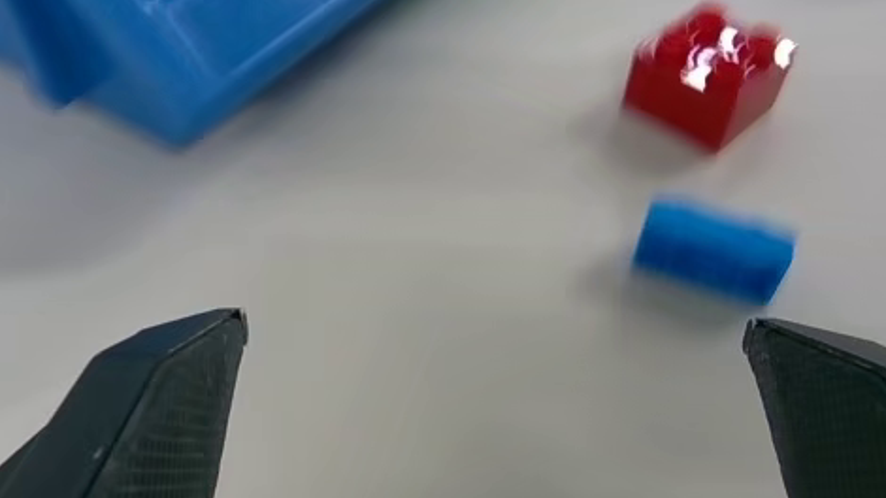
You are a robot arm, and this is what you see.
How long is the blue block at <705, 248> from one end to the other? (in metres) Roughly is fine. 0.03 metres
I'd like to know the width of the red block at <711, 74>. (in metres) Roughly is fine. 0.04 metres
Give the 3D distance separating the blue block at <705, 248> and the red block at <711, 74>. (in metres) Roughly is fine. 0.06 metres
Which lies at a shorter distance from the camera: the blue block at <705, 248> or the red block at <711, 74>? the blue block
